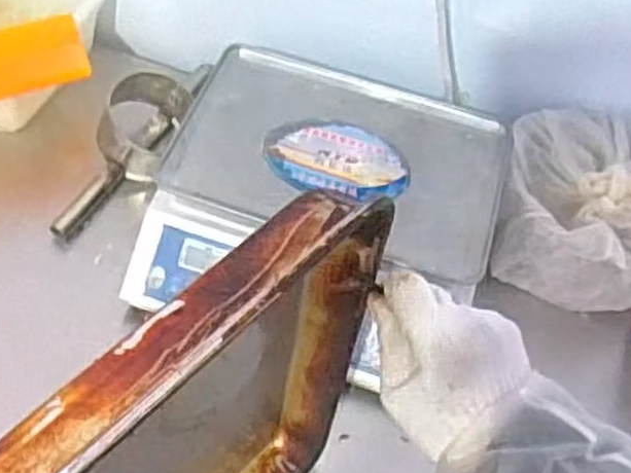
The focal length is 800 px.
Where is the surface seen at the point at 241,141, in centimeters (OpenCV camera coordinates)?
(-7.9, -10.1, 83.7)

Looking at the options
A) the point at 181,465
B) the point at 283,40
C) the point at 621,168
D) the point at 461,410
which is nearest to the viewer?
the point at 461,410

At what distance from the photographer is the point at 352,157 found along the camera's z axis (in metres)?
0.84

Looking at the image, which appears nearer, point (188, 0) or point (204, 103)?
point (204, 103)

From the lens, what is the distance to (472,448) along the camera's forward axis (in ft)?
1.57

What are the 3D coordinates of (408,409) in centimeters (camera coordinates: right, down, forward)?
(5.6, 10.6, 49.5)

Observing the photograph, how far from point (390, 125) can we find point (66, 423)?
601mm

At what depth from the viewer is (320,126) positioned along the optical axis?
86.7 cm

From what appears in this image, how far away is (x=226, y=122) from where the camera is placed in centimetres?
84.9

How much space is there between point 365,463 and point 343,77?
432 millimetres

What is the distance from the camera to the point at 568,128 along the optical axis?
0.87 metres

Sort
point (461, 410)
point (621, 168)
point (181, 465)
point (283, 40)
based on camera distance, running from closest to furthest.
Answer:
1. point (461, 410)
2. point (181, 465)
3. point (621, 168)
4. point (283, 40)

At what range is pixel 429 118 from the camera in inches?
35.17

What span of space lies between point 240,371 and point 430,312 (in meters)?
0.31

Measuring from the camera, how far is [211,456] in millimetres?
734

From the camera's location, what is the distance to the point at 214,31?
99.5 cm

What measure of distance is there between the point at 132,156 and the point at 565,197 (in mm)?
476

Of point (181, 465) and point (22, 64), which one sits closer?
point (181, 465)

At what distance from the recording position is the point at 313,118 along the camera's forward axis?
0.88 metres

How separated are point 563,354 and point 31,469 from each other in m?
0.68

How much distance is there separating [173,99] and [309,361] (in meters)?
0.42

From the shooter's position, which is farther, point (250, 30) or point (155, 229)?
point (250, 30)

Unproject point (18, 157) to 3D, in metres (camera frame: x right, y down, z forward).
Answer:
(-0.359, -0.095, 0.948)
